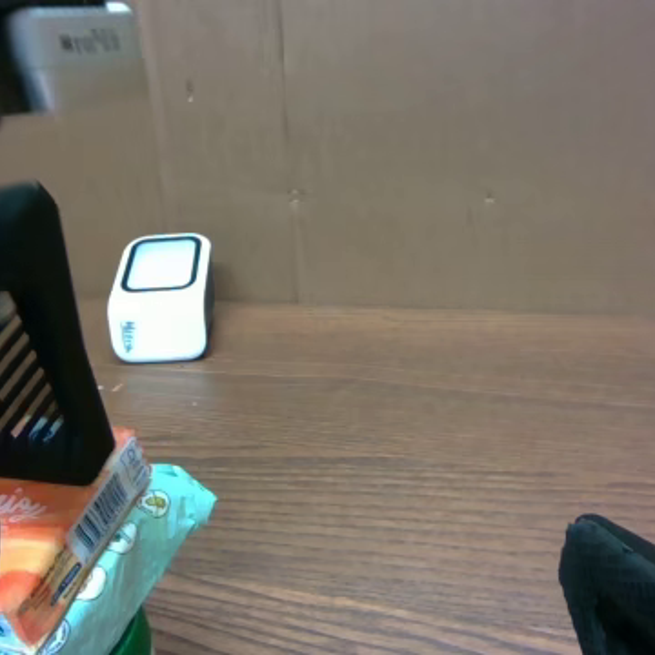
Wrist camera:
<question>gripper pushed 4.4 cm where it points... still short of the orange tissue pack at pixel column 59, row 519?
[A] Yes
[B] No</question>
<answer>A</answer>
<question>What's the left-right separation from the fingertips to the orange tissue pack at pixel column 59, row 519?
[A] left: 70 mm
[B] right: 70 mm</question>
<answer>A</answer>
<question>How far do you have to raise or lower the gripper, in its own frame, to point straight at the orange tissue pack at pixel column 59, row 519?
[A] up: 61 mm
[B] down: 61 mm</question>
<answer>B</answer>
